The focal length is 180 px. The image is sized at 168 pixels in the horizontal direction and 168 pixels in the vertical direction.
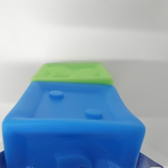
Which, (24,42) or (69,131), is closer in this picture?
(69,131)

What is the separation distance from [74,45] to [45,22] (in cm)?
3.1

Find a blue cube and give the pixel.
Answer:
(73,119)

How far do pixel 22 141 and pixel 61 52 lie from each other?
0.10m

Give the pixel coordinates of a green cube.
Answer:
[73,72]

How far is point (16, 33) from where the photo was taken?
0.15 meters

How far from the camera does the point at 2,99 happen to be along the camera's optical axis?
0.17 metres

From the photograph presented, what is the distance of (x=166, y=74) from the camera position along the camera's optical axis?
0.17m

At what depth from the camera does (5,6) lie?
0.15 m

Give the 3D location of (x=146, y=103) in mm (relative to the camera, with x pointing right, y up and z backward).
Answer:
(61, -19, -179)

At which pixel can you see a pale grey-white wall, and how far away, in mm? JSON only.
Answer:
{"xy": [73, 21], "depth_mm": 153}

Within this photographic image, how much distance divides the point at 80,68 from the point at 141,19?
67 mm

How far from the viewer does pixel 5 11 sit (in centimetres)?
14.8

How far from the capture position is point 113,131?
0.07 metres

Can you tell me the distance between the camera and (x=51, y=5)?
0.488ft

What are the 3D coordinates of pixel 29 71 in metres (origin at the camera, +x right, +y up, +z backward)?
(-0.051, 0.012, -0.164)

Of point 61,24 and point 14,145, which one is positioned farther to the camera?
point 61,24

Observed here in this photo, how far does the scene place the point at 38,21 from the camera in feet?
0.50
